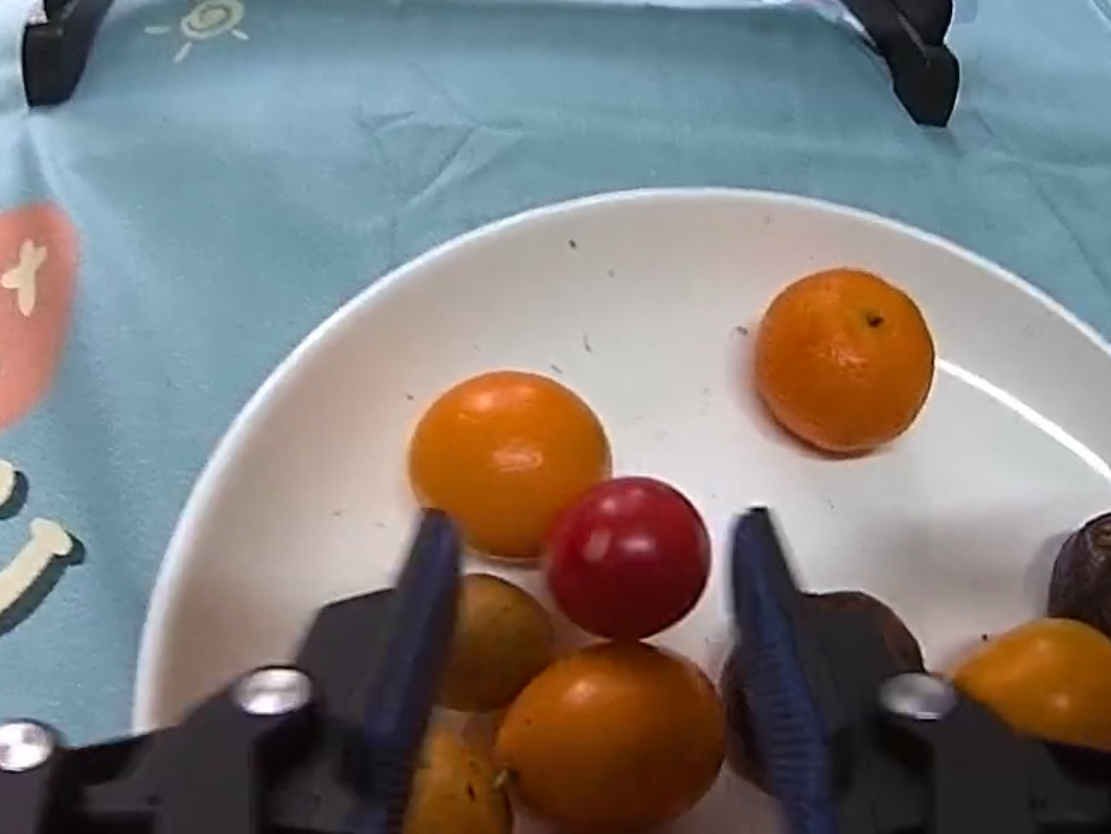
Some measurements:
I need the width of the red tomato at <627, 549>. No need to be exact. Answer: 1 inch
Let me know the depth of the teal cloth at <288, 114>. No need to be exact. Answer: 10 inches
how far away is the red tomato at <627, 549> from the camera in this shot
No need to be exact. Answer: 5 inches
